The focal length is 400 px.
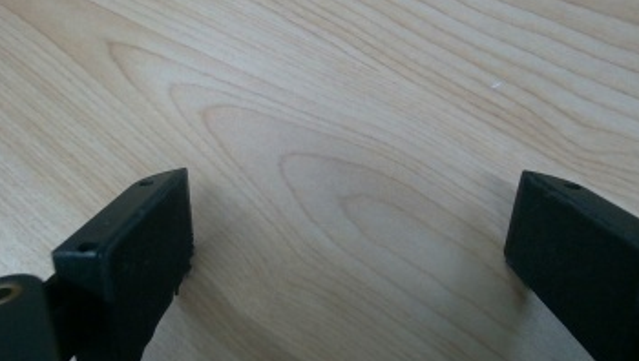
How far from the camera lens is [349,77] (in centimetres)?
13.1

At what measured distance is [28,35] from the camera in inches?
5.47

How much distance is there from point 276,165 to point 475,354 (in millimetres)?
71

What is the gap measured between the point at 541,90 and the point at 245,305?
4.48 inches

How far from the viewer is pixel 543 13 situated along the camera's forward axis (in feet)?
0.479

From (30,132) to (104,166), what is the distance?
29mm

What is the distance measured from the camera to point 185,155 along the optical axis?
0.117 metres

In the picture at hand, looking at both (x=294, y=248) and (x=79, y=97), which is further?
(x=79, y=97)

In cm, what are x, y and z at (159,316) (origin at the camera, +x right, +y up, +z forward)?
(-3.1, -2.6, 7.6)

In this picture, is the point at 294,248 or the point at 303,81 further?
the point at 303,81

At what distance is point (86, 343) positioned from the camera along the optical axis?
0.209 ft

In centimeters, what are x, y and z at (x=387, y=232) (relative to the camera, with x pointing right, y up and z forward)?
(1.8, -1.4, 10.8)

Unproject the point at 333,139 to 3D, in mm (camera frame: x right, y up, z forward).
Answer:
(4, 12, 120)

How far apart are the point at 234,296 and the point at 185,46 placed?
0.290 feet

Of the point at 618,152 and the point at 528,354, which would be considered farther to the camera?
the point at 618,152

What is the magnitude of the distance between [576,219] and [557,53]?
90 mm

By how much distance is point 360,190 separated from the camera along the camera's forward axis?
113mm

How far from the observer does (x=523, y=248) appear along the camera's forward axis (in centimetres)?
8.8

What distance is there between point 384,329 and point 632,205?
80mm

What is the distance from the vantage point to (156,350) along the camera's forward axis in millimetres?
94

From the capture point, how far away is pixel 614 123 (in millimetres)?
125
